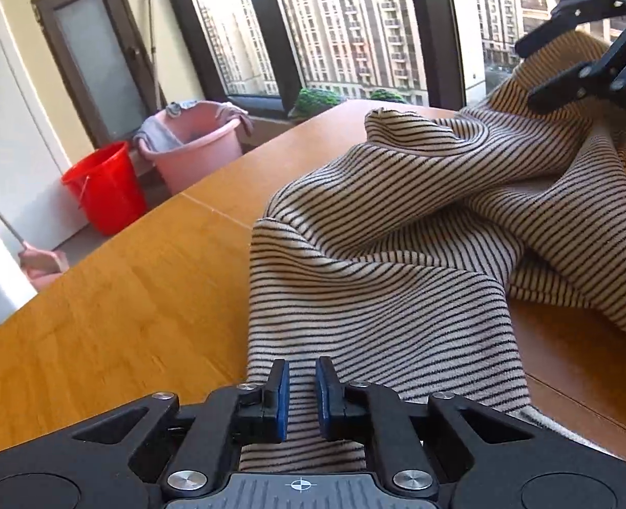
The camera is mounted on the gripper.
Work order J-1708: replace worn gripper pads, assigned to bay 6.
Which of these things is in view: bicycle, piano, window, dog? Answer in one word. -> Window
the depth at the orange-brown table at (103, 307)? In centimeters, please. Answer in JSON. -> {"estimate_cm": 24.8}
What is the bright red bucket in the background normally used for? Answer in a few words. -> Holding and carrying water
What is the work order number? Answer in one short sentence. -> The work order number is J-1708.
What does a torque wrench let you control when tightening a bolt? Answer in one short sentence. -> It lets you control how much torque is applied to the bolt.
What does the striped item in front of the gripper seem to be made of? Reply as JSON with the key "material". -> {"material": "fabric"}
